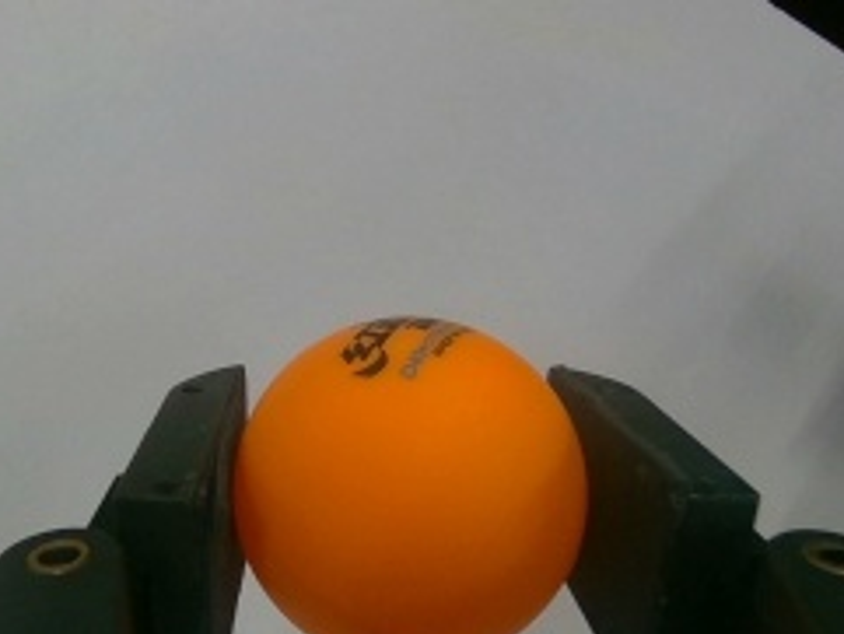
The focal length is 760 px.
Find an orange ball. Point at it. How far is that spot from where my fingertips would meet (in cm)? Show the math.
Where the fingertips would meet: pixel (386, 434), depth ~ 11.2 cm
Orange ball: pixel (372, 523), depth ~ 7.8 cm
Ahead = object depth - fingertip depth = 7.8 - 11.2 = -3.4 cm
Right of the fingertips ~ -0.4 cm
Down from the fingertips ~ 0.9 cm
Total distance = sqrt(ahead**2 + right**2 + down**2) = sqrt((-3.4)**2 + (-0.4)**2 + 0.9**2) = 3.5 cm
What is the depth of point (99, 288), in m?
0.259
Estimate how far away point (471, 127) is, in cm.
32.5
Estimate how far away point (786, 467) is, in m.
0.287
